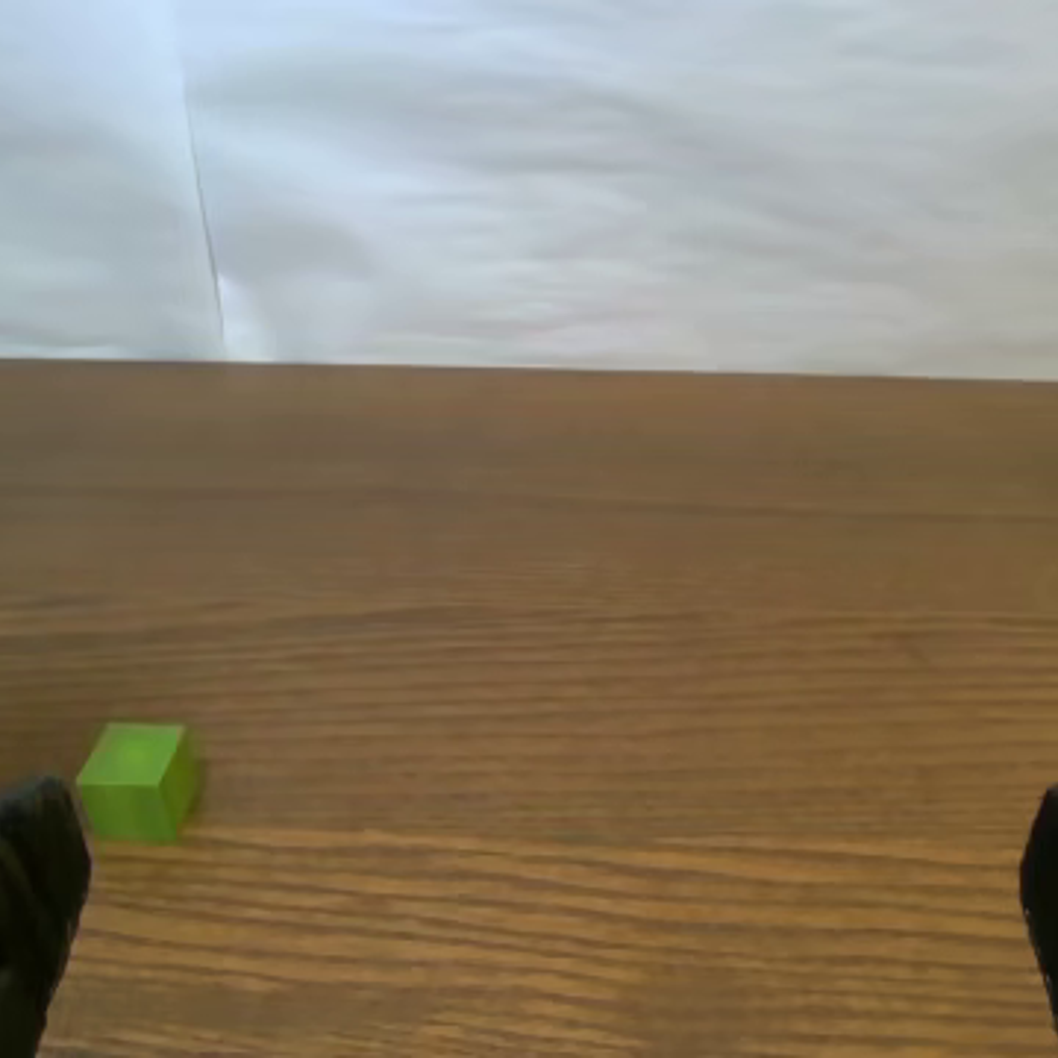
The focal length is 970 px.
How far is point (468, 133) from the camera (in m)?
0.566
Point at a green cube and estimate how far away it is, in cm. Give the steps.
Location: (139, 780)
Opposite edges: (136, 724), (136, 839)
Size in pixels = 839 − 724 = 115 px
Physical size ≈ 3.7 cm
Depth = focal length × physical size ÷ size in pixels = 970 × 3.7 ÷ 115 = 31.2 cm
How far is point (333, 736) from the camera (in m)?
0.354
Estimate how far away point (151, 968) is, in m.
0.273
